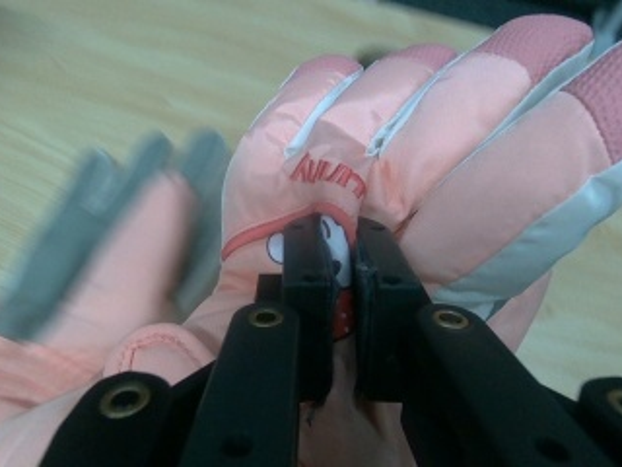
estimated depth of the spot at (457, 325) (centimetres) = 7.1
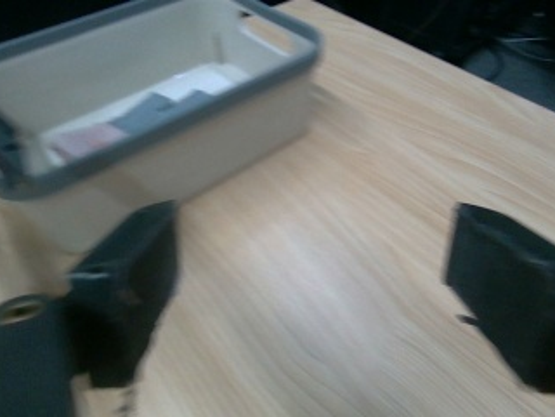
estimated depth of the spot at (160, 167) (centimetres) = 26.9
